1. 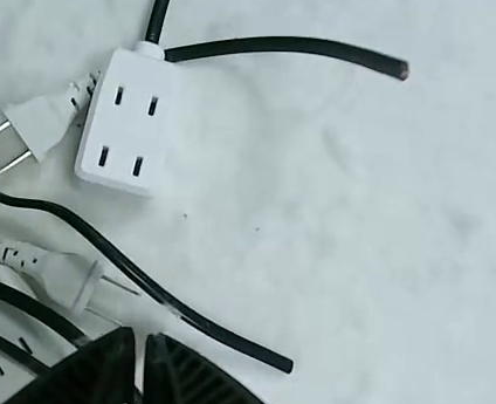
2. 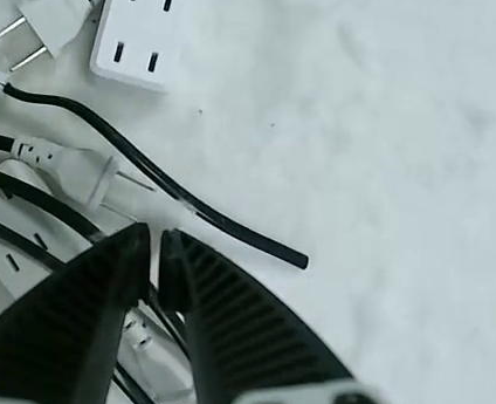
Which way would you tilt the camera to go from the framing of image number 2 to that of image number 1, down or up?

up

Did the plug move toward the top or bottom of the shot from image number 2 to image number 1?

bottom

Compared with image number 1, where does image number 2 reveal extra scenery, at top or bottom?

bottom

